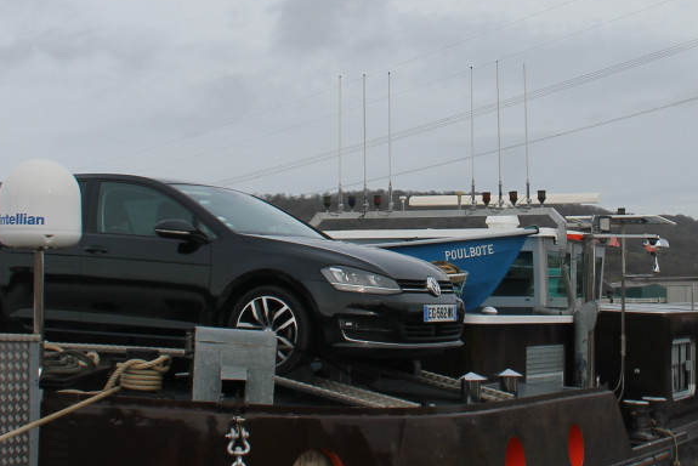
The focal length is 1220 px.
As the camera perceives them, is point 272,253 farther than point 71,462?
Yes

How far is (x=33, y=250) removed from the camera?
7218 millimetres

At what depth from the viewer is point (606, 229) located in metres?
13.5

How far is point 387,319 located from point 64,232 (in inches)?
86.8

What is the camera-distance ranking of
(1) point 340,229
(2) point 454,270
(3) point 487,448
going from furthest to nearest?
(1) point 340,229 → (2) point 454,270 → (3) point 487,448

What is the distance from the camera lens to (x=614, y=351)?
36.9 feet

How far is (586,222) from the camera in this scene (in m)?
13.3

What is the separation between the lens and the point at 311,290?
24.9 feet

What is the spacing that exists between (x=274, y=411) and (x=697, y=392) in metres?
7.42

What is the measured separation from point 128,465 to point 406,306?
228 cm

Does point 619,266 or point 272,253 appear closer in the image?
point 272,253

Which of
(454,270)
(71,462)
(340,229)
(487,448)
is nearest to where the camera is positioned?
(71,462)

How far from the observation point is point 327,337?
7546mm

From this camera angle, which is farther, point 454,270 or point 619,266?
point 619,266

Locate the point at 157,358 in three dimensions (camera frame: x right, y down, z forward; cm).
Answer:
(-110, 72, 708)

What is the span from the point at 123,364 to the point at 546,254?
544 cm

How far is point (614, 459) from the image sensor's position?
975 cm

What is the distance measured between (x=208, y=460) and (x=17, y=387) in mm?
999

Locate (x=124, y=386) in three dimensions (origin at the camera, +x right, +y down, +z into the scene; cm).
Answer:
(-123, 84, 675)

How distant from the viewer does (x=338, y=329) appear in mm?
7531

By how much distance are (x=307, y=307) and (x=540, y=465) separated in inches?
76.6

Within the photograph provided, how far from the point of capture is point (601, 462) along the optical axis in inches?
372

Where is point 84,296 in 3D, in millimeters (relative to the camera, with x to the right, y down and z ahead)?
(-1714, 412, 7987)
